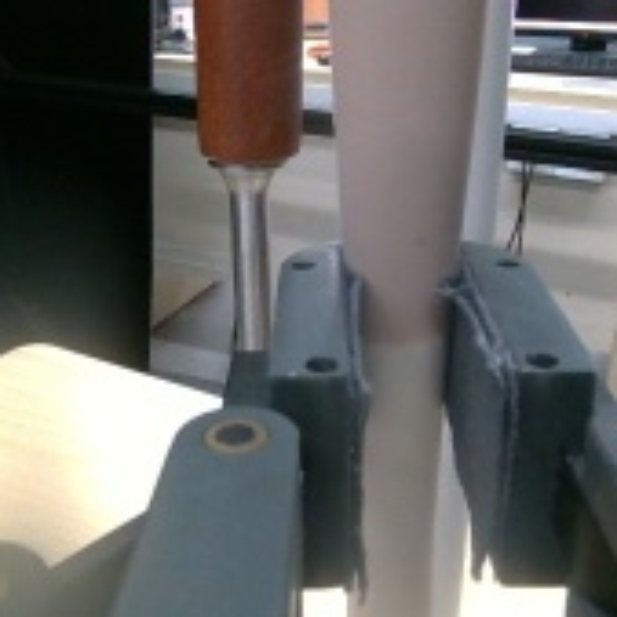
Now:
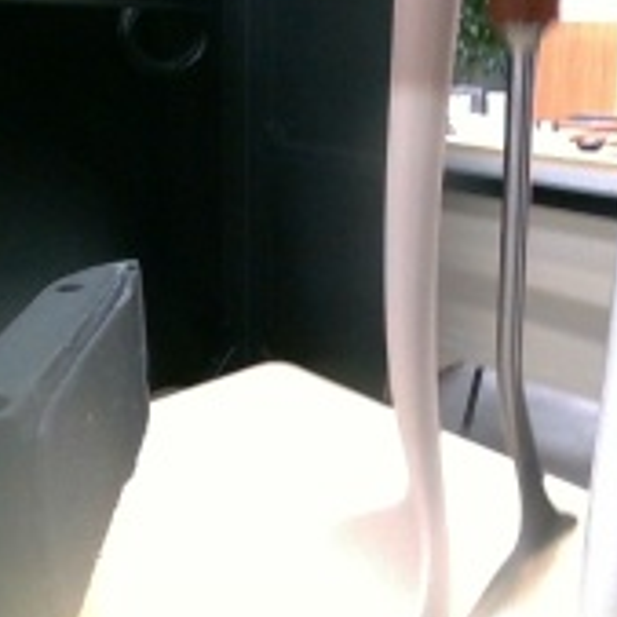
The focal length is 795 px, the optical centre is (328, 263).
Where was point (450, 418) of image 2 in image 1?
[217, 335]
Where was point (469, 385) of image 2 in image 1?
[231, 307]
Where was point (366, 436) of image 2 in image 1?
[141, 412]
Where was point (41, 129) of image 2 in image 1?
out of view
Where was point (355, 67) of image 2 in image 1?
out of view
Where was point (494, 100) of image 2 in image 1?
hidden
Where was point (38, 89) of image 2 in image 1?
out of view
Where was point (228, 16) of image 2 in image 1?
out of view
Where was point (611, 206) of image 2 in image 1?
hidden
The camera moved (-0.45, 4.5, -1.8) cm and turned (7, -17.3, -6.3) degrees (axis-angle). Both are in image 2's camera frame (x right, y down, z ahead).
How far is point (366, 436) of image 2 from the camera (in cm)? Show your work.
Match in image 1: (141, 412)
Lens distortion: small
With the camera's turn undone = (141, 412) rotated by (-7, 17.3, 6.3) degrees = (362, 502)
Parallax in y = 502 - 436 = 66 px
Pixels from centre = 502 - 263 = 239 px
Depth = (focal length * move down - pixels from centre * move ahead) / parallax = (795 * 4.5 - 239 * (-1.8)) / 66 = (3577.5 - (-430.2)) / 66 = 4007.7 / 66 = 60.7 cm
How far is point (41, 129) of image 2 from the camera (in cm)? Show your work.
Match in image 1: out of view, so can't triangulate
Depth ~ 134.8 cm
